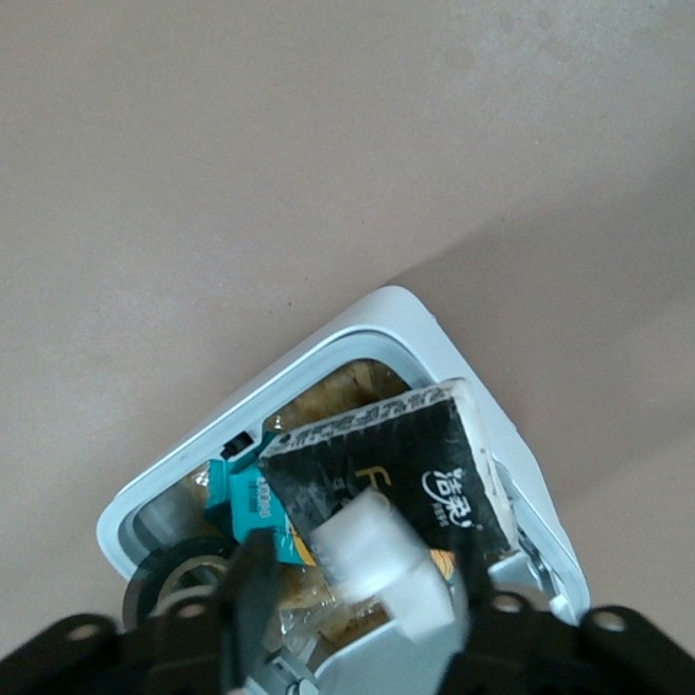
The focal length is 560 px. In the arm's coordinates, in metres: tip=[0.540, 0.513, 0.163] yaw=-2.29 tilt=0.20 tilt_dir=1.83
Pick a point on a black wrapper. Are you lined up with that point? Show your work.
Black wrapper: pixel (384, 469)
Where the gripper would land: (366, 542)
Gap right in the image ≈ 0.004 m
Gap up in the image ≈ 0.015 m
Image right, in the arm's axes = (cos(yaw), sin(yaw)) = (cos(-2.29), sin(-2.29)) = (-0.659, -0.752)
Image up, in the arm's axes = (-sin(yaw), cos(yaw)) = (0.752, -0.659)
Move = gap right * image right + gap up * image up = 0.004 * (-0.659, -0.752) + 0.015 * (0.752, -0.659) = (0.009, -0.013) m
Target = tip + move = (0.540, 0.513) + (0.009, -0.013) = (0.549, 0.500) m
Length of the move = sqrt(0.009^2 + (-0.013)^2) = 0.016 m
Lined up (within 0.02 m)? 0.016 < 0.02, so yes
